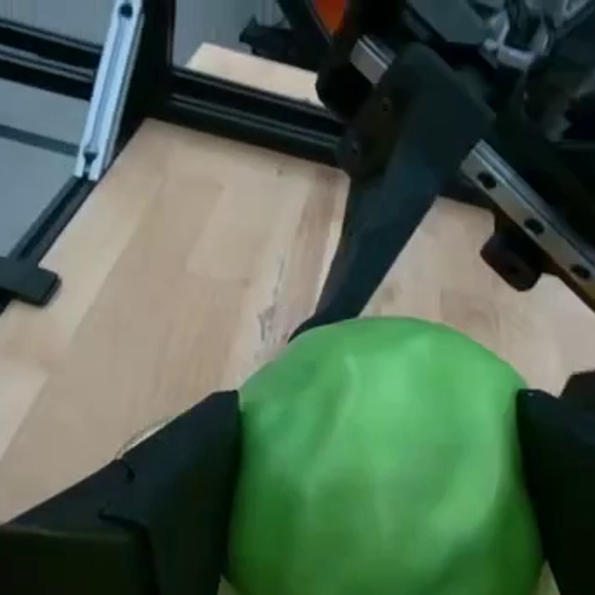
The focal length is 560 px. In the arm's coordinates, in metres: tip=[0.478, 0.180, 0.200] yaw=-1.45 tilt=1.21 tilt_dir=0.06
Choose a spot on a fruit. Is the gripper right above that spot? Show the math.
Fruit: at (264, 432)
Spot straight below the gripper: (372, 409)
Gap right in the picture ≈ -0.020 m
Gap up in the picture ≈ -0.010 m
Picture right, in the arm's axes = (cos(yaw), sin(yaw)) = (cos(-1.45), sin(-1.45)) = (0.121, -0.993)
Picture up, in the arm's axes = (-sin(yaw), cos(yaw)) = (0.993, 0.121)
Move = gap right · picture right + gap up · picture up = -0.020 · (0.121, -0.993) + (-0.010) · (0.993, 0.121) = (-0.012, 0.019) m
New position = tip + move = (0.478, 0.180) + (-0.012, 0.019) = (0.466, 0.199) m
Length of the move = √((-0.012)² + 0.019²) = 0.022 m
Lined up (within 0.02 m)? 0.022 ≥ 0.02, so no
